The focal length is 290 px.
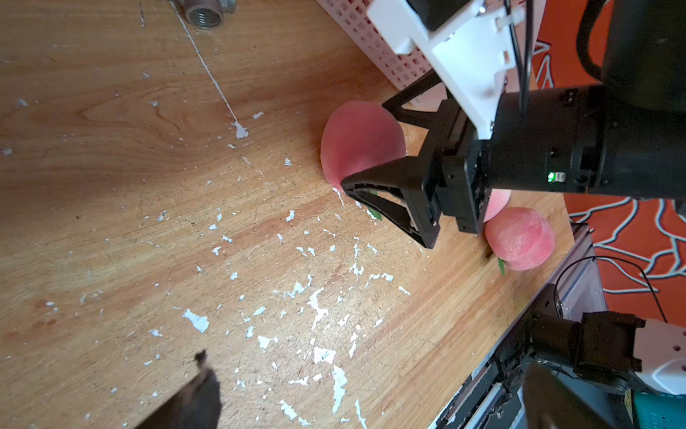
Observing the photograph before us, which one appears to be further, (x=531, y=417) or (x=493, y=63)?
(x=493, y=63)

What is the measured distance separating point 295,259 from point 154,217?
0.107 metres

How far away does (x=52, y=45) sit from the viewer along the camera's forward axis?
191 mm

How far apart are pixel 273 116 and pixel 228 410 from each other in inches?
8.75

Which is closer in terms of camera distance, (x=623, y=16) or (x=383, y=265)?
(x=623, y=16)

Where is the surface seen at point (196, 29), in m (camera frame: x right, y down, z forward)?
(-0.111, -0.133, 0.232)

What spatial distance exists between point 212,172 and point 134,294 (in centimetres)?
9.2

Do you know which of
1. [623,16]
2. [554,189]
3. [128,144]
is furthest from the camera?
[128,144]

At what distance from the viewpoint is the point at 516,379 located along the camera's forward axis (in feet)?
1.321

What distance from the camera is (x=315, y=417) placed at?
257mm

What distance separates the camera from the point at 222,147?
0.235 meters

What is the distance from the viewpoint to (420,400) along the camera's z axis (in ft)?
1.048

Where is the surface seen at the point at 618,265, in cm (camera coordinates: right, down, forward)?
(59.2, 10.3, 58.4)

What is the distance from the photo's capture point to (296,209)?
262mm

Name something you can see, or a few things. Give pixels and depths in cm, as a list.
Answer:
- pink peach [360,124]: 23.3 cm

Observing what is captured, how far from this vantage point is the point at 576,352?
38.1cm

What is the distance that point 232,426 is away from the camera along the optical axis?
0.224 m

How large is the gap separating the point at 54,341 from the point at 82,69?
0.514ft
